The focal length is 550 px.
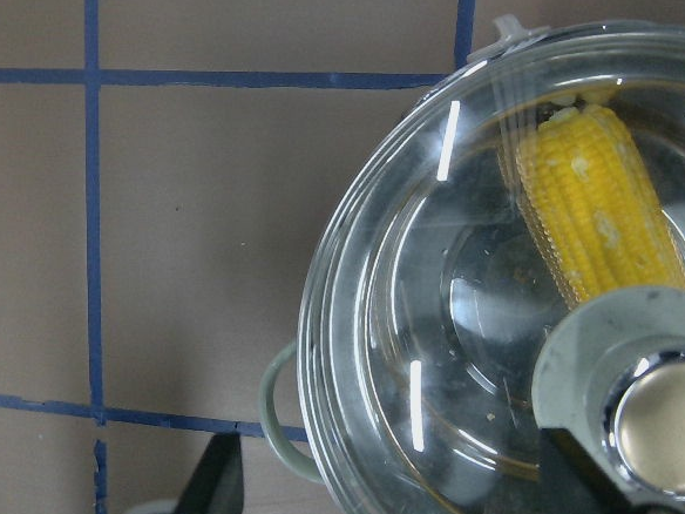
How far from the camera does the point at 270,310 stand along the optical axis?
1.205 ft

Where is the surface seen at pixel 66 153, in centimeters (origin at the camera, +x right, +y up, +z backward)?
(-19.0, 7.2, -37.7)

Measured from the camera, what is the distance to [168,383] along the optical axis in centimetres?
38.6

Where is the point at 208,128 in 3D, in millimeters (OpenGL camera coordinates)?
(-88, 84, -358)

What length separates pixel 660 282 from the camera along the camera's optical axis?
9.34 inches

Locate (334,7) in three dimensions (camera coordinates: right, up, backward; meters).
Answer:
(-0.005, 0.154, -0.336)

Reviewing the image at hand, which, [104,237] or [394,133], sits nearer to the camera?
[394,133]

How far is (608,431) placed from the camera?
0.514ft

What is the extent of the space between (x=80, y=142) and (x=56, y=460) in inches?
9.26

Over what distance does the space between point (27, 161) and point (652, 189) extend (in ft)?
1.272

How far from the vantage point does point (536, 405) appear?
0.179 metres

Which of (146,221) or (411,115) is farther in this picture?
(146,221)

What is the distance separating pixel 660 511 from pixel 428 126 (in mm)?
148

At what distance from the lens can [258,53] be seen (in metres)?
0.347

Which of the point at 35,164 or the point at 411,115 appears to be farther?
the point at 35,164

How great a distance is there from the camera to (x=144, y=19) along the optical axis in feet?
1.168

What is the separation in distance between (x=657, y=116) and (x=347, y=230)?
0.150 metres

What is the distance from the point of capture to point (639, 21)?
0.310 meters

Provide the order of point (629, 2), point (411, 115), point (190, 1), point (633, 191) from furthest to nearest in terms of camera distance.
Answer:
point (190, 1) > point (629, 2) > point (633, 191) > point (411, 115)

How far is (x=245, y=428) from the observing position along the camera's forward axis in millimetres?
382

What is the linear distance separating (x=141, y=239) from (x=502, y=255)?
0.783ft

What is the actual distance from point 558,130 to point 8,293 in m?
0.382

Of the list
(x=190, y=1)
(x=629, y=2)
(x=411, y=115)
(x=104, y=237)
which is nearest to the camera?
(x=411, y=115)
